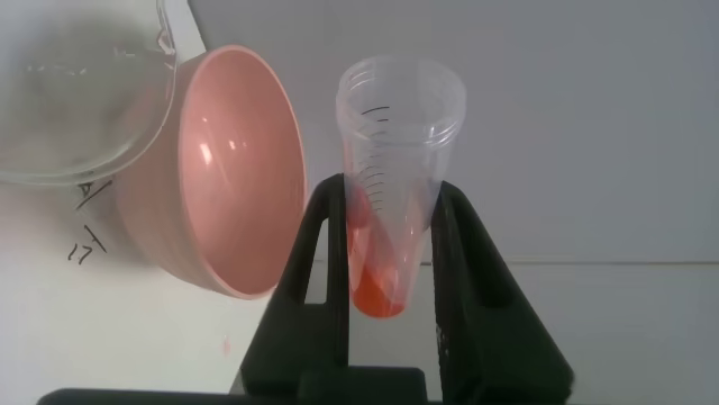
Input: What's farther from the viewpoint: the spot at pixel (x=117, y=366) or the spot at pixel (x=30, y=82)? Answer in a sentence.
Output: Measured from the camera, the farther of the spot at pixel (x=117, y=366) and the spot at pixel (x=30, y=82) is the spot at pixel (x=117, y=366).
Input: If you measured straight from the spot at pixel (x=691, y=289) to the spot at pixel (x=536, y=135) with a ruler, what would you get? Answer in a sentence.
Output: The spot at pixel (x=691, y=289) and the spot at pixel (x=536, y=135) are 25.1 centimeters apart.
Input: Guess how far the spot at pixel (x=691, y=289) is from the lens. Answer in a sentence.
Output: The camera is separated from the spot at pixel (x=691, y=289) by 36.9 centimeters.
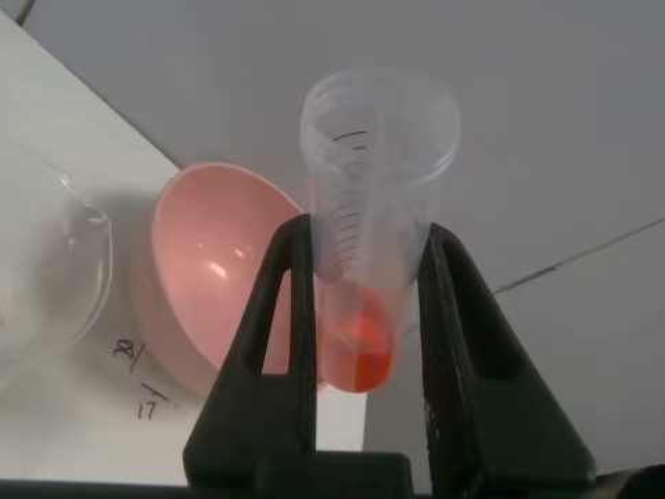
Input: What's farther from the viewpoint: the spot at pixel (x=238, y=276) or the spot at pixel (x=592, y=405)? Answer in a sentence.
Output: Measured from the camera, the farther of the spot at pixel (x=238, y=276) and the spot at pixel (x=592, y=405) is the spot at pixel (x=592, y=405).
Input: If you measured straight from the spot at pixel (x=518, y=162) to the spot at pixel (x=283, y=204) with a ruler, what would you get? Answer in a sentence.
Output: The spot at pixel (x=518, y=162) and the spot at pixel (x=283, y=204) are 17.1 centimeters apart.
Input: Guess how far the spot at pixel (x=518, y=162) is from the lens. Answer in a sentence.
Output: The camera is separated from the spot at pixel (x=518, y=162) by 32.4 centimeters.
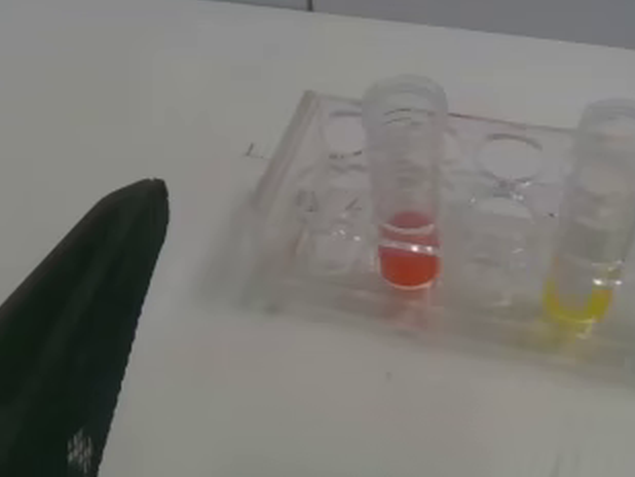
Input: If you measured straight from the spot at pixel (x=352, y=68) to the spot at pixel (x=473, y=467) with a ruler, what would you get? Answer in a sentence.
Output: The spot at pixel (x=352, y=68) and the spot at pixel (x=473, y=467) are 27.4 centimeters apart.
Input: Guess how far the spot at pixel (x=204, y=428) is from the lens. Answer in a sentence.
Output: The camera is separated from the spot at pixel (x=204, y=428) by 28.8 centimeters.
